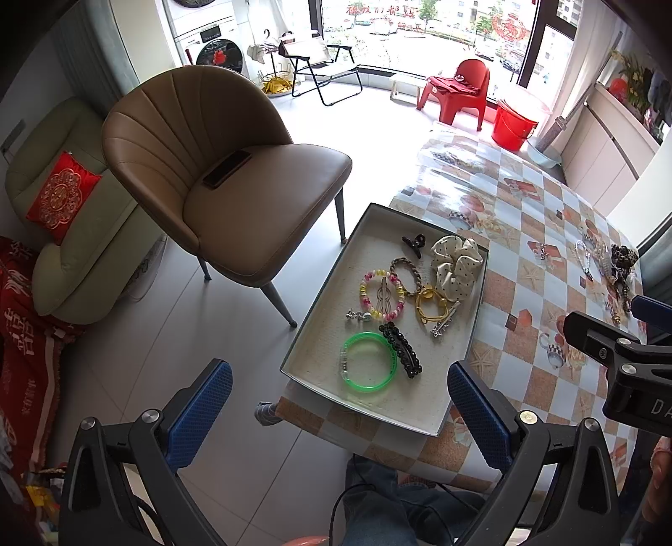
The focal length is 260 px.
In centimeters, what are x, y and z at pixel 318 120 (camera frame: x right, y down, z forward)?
(-14.7, -116.2, 153.9)

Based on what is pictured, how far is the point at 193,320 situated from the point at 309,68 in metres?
1.817

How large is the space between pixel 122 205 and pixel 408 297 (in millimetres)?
1120

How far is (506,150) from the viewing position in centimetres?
51.9

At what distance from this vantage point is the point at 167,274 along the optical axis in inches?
42.01

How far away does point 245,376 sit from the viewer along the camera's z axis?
0.875 m

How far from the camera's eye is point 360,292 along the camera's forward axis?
36.8cm

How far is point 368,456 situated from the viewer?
287 mm

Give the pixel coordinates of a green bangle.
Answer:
(368, 362)

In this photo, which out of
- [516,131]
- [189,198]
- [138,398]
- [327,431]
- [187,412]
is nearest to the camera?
[187,412]

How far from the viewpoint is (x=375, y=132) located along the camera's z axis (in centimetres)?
145.0

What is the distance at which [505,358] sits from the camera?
0.324 metres

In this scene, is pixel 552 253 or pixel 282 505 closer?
pixel 552 253

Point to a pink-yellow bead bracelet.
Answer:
(381, 295)

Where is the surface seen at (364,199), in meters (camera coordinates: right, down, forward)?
(0.125, -0.429, 1.210)

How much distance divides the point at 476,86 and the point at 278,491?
2.467m

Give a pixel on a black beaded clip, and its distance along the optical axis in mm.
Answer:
[401,350], 318 mm

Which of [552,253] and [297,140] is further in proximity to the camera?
[297,140]

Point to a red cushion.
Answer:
(63,195)

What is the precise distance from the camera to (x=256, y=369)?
0.887 metres

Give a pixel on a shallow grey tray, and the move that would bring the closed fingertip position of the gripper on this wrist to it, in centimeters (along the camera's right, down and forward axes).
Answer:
(319,311), offset (-2.7, -0.2, 22.6)

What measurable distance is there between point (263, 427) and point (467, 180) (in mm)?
967

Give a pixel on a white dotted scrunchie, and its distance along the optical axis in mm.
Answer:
[455,265], 369 mm
